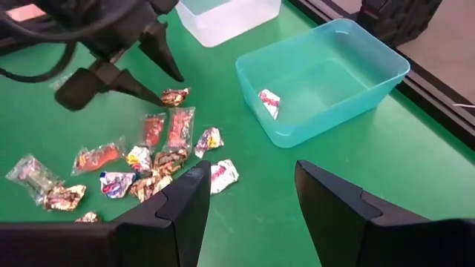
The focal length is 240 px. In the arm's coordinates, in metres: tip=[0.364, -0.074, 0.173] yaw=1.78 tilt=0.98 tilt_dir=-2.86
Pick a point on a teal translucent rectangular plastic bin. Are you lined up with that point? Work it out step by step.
Teal translucent rectangular plastic bin: pixel (326, 78)
Spot straight below the gripper: (264, 248)
Gap right in the picture ~ 0.108 m
Gap up in the picture ~ 0.235 m
Picture right, in the arm's axes = (cos(yaw), sin(yaw)) = (cos(1.78), sin(1.78)) = (-0.208, 0.978)
Picture up, in the arm's axes = (-sin(yaw), cos(yaw)) = (-0.978, -0.208)
Move = gap right * picture right + gap up * picture up = 0.108 * (-0.208, 0.978) + 0.235 * (-0.978, -0.208) = (-0.252, 0.057) m
Goal = tip + move = (0.364, -0.074) + (-0.252, 0.057) = (0.112, -0.017) m
Distance to move = sqrt((-0.252)**2 + 0.057**2) = 0.258 m
Lined up (within 0.02 m)? 0.258 >= 0.02, so no
